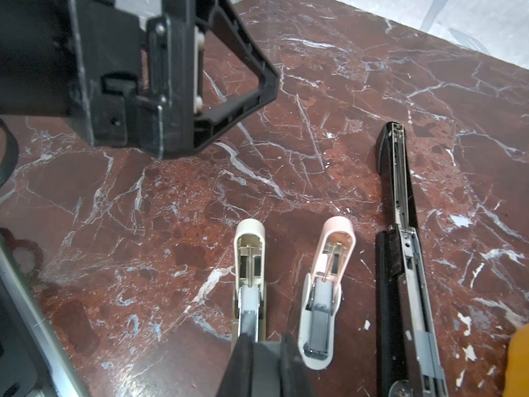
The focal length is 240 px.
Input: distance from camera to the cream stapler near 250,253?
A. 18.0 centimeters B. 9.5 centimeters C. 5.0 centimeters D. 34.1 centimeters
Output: A
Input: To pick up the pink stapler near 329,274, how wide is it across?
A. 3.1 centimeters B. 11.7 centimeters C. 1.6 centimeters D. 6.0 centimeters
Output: A
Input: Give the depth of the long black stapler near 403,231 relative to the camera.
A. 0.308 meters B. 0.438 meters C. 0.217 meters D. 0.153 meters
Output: C
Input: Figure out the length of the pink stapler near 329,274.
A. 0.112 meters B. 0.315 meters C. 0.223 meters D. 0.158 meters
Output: A
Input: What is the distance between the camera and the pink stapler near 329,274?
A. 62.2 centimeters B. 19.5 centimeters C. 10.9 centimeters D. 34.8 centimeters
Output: B
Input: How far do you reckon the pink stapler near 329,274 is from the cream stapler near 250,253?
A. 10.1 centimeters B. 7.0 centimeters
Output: B
